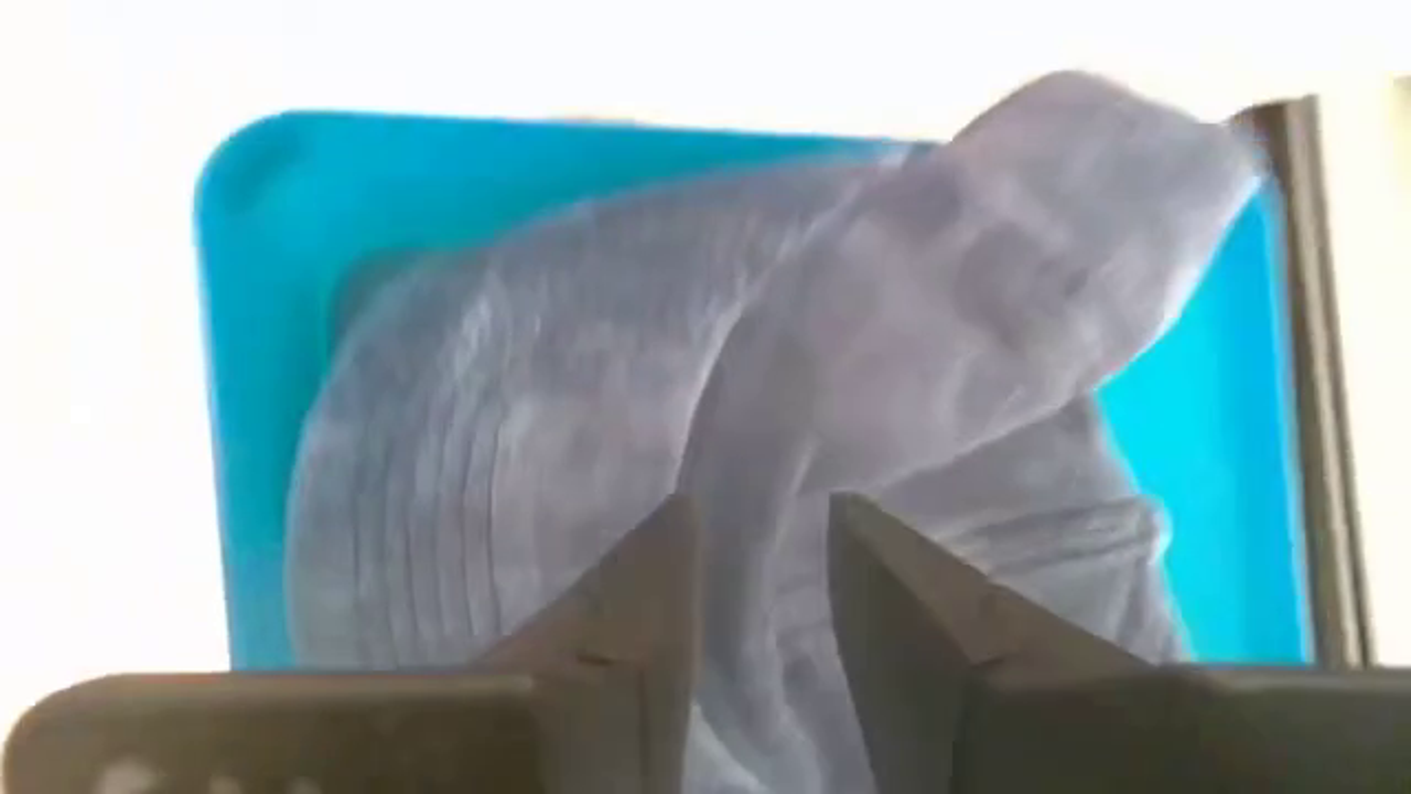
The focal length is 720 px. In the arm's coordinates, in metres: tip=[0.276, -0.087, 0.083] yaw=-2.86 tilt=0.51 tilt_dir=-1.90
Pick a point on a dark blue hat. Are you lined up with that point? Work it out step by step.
Dark blue hat: pixel (728, 442)
Spot straight below the gripper: (720, 507)
Offset right in the image: about 0.002 m
Offset up in the image: about 0.012 m
Image right, in the arm's axes = (cos(yaw), sin(yaw)) = (cos(-2.86), sin(-2.86)) = (-0.961, -0.278)
Image up, in the arm's axes = (-sin(yaw), cos(yaw)) = (0.278, -0.961)
Move = offset right * image right + offset up * image up = 0.002 * (-0.961, -0.278) + 0.012 * (0.278, -0.961) = (0.001, -0.012) m
New position = tip + move = (0.276, -0.087) + (0.001, -0.012) = (0.277, -0.099) m
Length of the move = sqrt(0.001^2 + (-0.012)^2) = 0.012 m
Lined up (within 0.02 m)? 0.012 < 0.02, so yes
